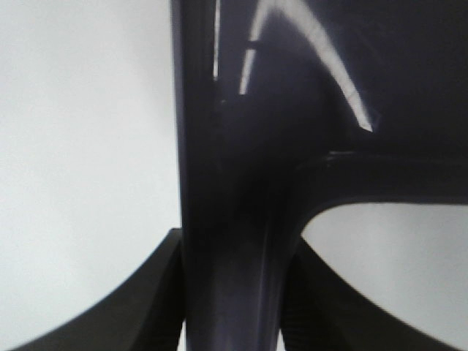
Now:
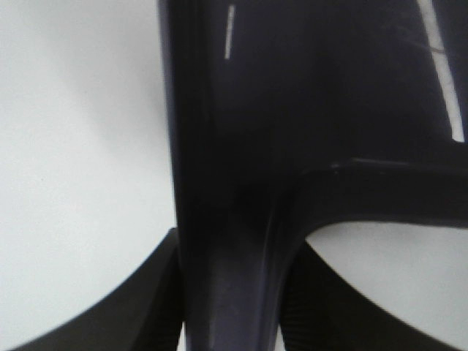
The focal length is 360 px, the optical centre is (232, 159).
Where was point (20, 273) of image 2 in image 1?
[77, 223]
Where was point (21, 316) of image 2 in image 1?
[63, 269]
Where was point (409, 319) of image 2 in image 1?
[431, 276]
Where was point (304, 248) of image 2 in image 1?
on the gripper
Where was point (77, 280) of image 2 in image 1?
[132, 231]
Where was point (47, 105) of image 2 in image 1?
[152, 63]
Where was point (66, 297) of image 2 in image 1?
[115, 249]
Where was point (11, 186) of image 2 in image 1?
[96, 136]
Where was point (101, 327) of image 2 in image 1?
on the gripper
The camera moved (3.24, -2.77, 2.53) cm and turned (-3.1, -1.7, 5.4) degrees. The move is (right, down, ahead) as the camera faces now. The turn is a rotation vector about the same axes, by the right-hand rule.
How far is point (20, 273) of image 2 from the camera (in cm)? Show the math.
In image 1: (77, 223)
Lens distortion: small
Without the rotation = (77, 223) rotated by (3.1, 1.7, -5.4) degrees = (96, 216)
Disparity in x = 96 − 20 = 76 px
Pixels from centre = 96 − 232 = -136 px
Depth = (focal length × move right − pixels from centre × move ahead) / disparity = (360 × 3.24 − (-136) × 2.53) / 76 = (1166.4 − (-344.08)) / 76 = 1510.48 / 76 = 19.9 cm
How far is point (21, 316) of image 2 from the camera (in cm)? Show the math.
In image 1: (63, 269)
Lens distortion: small
Without the rotation = (63, 269) rotated by (3.1, 1.7, -5.4) degrees = (88, 261)
Disparity in x = 88 − 21 = 67 px
Pixels from centre = 88 − 232 = -144 px
Depth = (focal length × move right − pixels from centre × move ahead) / disparity = (360 × 3.24 − (-144) × 2.53) / 67 = (1166.4 − (-364.32)) / 67 = 1530.72 / 67 = 22.8 cm
